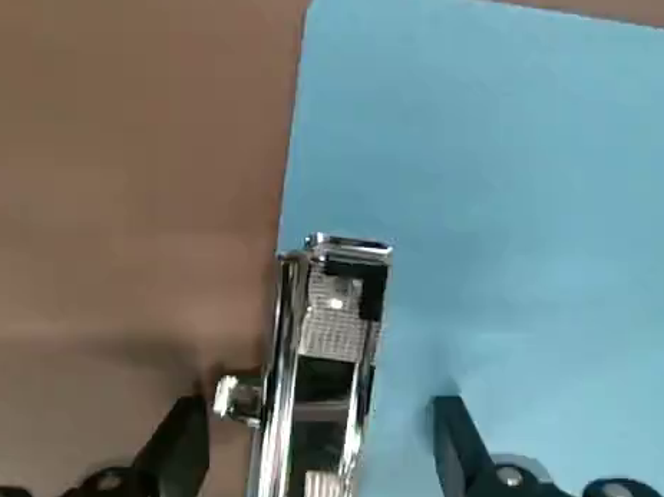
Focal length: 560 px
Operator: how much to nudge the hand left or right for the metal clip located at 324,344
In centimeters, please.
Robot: right by 0.1 centimetres
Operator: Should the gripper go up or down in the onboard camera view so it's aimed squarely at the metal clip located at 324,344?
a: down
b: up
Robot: b: up
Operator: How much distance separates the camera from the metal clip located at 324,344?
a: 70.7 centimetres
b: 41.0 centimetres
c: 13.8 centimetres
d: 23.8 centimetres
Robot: c: 13.8 centimetres
